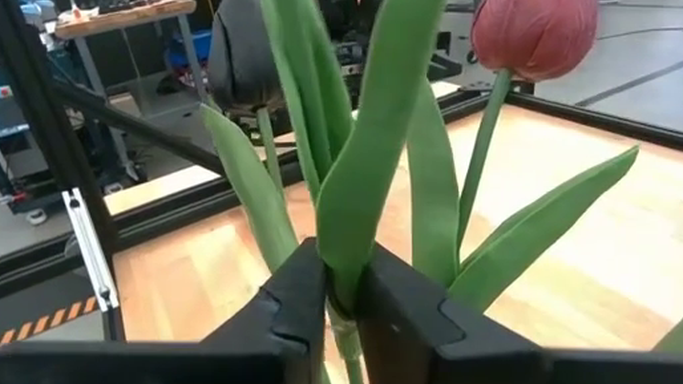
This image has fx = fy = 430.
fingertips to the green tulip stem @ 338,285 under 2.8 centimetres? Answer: yes
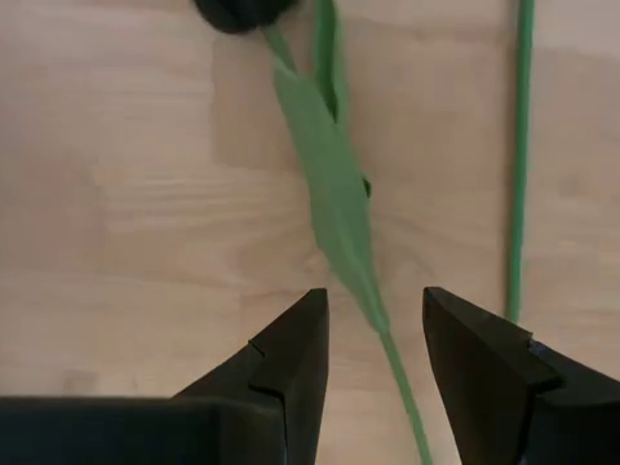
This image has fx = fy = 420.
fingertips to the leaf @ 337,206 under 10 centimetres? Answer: yes
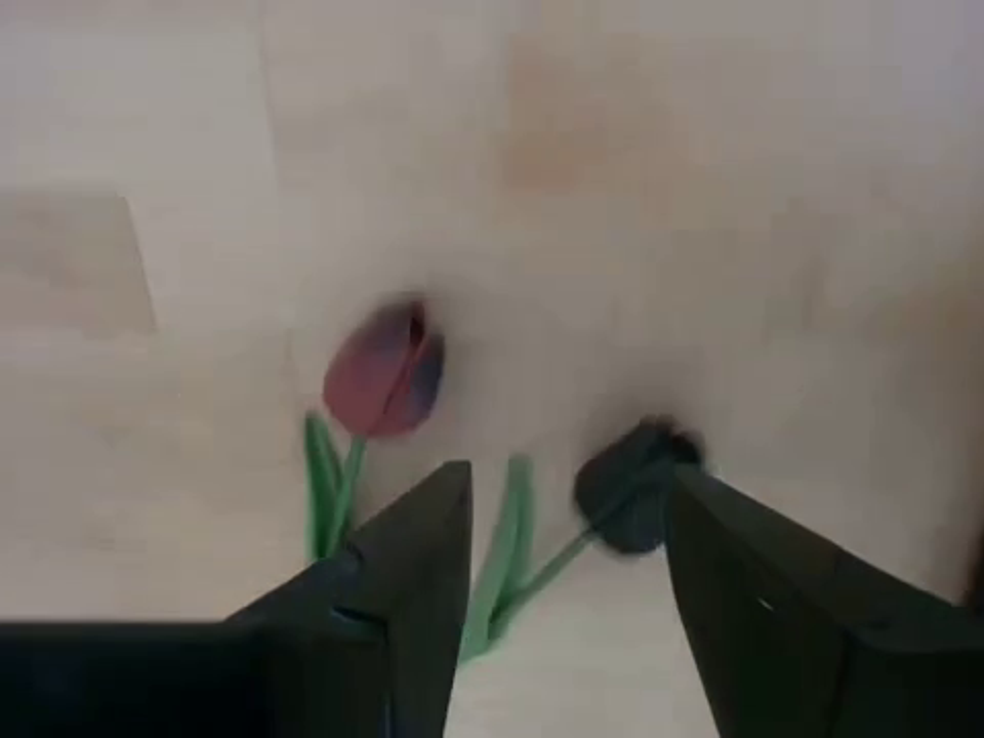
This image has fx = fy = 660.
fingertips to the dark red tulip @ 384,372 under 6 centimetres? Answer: no
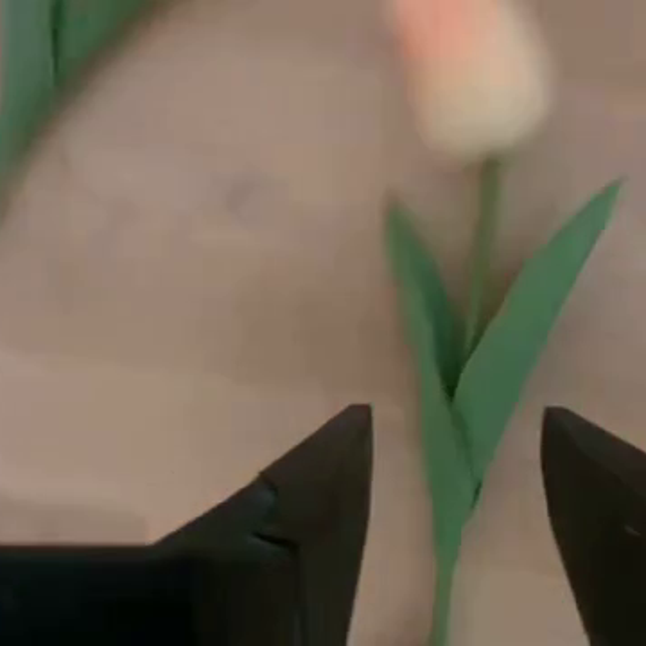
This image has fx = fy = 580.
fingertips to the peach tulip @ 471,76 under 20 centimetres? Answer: yes
